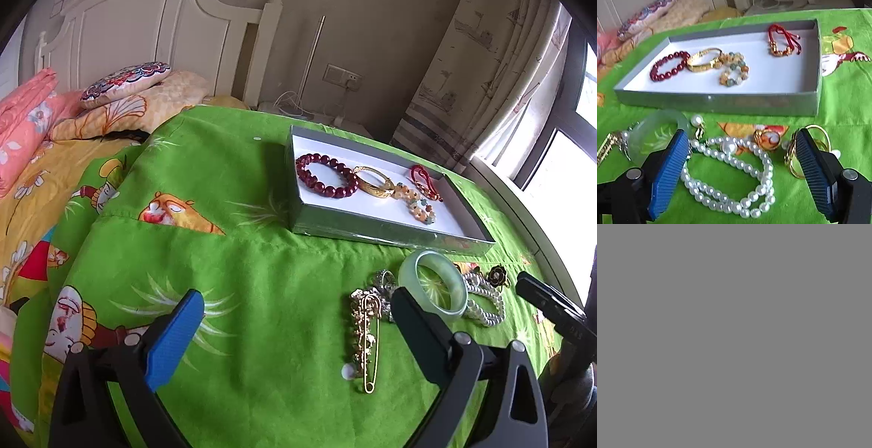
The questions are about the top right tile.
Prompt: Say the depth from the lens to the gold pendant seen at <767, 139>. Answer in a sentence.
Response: In this image, the depth of the gold pendant seen at <767, 139> is roughly 18.9 cm.

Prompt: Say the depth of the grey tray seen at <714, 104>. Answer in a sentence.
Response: In this image, the depth of the grey tray seen at <714, 104> is roughly 21.9 cm.

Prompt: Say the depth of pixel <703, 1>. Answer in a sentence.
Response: In this image, the depth of pixel <703, 1> is roughly 103.8 cm.

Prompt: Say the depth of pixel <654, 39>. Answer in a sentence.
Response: In this image, the depth of pixel <654, 39> is roughly 50.4 cm.

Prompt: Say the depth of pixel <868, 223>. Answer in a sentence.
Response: In this image, the depth of pixel <868, 223> is roughly 5.0 cm.

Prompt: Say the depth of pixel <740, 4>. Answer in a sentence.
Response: In this image, the depth of pixel <740, 4> is roughly 100.1 cm.

